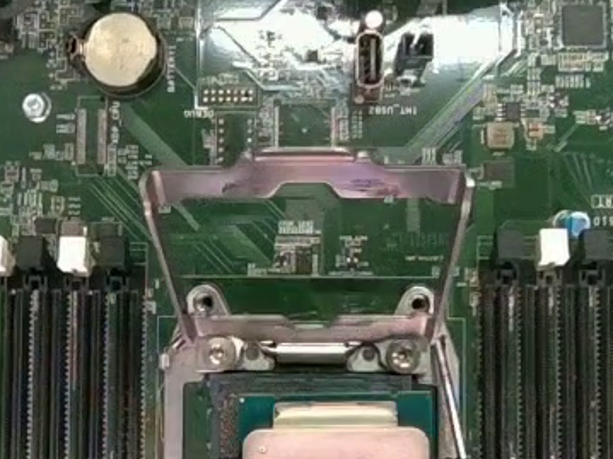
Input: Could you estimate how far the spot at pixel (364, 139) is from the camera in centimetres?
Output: 17.9
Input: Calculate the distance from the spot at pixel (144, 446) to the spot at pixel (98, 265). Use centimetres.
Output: 4.9
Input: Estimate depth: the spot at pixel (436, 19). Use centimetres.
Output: 18.1
